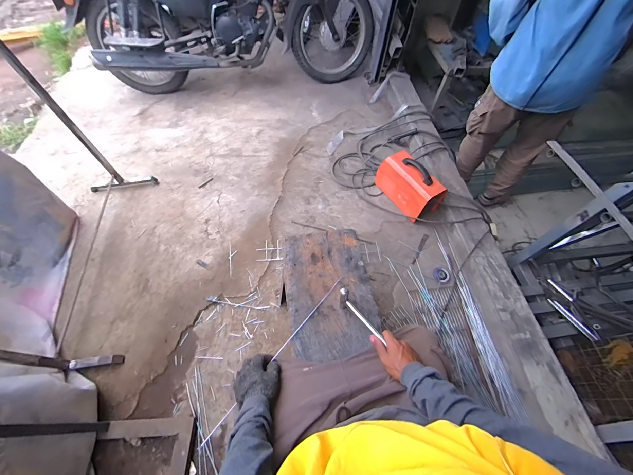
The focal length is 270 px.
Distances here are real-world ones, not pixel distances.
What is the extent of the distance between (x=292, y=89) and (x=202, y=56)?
64.3 cm

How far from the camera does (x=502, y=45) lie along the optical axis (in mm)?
1147

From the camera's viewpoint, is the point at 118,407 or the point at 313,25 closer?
the point at 118,407

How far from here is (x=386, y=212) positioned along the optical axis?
4.735 ft

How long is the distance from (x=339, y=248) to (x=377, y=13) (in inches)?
75.95

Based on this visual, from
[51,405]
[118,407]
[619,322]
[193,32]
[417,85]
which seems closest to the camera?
[51,405]

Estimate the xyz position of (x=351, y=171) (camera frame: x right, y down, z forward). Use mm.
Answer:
(208, -391, 1605)

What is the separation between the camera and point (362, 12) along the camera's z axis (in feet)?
5.93

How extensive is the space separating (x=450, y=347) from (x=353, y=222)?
0.70 m

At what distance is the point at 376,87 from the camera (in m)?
2.01

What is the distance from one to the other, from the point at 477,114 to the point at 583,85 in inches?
14.97

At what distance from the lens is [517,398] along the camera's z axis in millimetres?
957

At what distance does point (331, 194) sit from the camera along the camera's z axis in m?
1.52

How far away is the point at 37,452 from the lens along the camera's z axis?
717 millimetres

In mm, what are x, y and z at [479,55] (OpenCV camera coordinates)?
(1022, -1139, 1698)

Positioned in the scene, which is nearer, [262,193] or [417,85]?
[262,193]

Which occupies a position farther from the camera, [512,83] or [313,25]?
[313,25]

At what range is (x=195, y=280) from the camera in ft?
4.13

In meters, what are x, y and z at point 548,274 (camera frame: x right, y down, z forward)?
(1.375, 0.220, 1.605)

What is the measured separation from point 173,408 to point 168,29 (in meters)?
2.14

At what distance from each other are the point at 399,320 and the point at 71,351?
1313 millimetres

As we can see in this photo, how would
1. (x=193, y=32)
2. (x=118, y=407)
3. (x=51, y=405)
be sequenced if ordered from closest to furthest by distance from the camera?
(x=51, y=405), (x=118, y=407), (x=193, y=32)

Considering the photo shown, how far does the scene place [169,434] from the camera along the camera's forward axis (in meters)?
0.90
